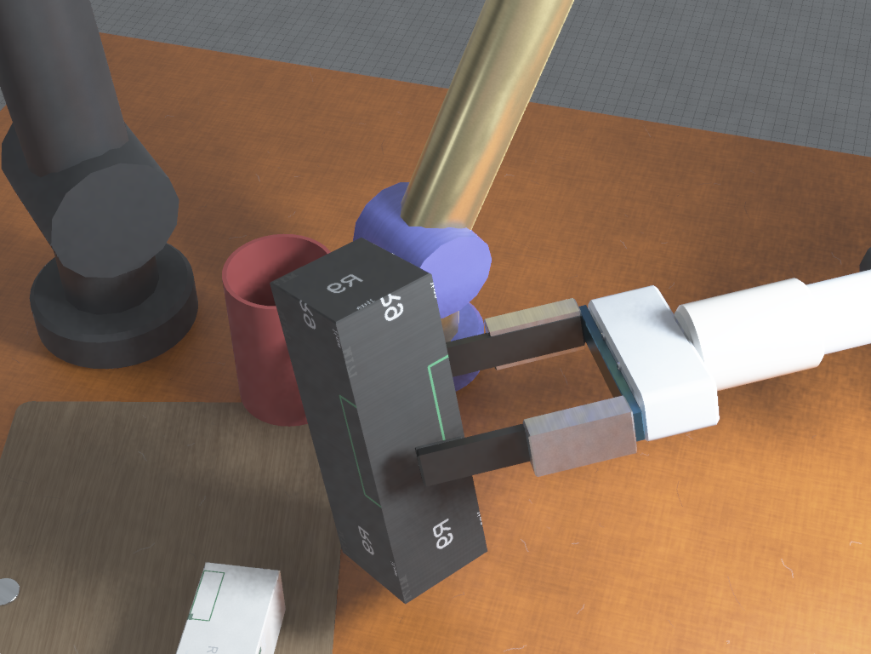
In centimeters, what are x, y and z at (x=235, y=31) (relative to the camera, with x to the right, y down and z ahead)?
(-37.4, -55.2, 266.2)

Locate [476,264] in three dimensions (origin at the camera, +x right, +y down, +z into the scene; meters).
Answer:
(0.028, -0.043, 0.977)

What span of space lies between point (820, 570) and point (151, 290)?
1.698 feet

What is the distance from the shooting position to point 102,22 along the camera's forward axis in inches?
105.93

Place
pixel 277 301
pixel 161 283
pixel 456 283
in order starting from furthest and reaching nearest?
pixel 161 283 → pixel 456 283 → pixel 277 301

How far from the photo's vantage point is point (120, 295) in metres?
1.05

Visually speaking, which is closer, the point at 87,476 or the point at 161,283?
the point at 87,476

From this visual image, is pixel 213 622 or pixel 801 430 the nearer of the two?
pixel 213 622

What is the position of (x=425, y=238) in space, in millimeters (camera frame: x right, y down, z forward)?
(-7, -59, 953)

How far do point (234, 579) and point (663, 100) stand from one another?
1.78 metres

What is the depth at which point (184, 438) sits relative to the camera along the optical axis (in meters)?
1.01

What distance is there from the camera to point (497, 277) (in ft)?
3.71

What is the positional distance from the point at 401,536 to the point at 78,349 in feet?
1.14

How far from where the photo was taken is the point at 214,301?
3.658 feet

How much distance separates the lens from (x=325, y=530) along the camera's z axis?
0.95 m

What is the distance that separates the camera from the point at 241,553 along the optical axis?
93.3cm

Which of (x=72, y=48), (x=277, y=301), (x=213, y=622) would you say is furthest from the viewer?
(x=72, y=48)

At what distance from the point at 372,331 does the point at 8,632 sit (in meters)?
0.33

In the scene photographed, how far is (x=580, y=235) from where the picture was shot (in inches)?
45.99

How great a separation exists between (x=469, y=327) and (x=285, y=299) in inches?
10.99

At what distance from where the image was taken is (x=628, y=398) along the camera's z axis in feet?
2.60

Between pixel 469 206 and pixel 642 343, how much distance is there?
0.611 feet
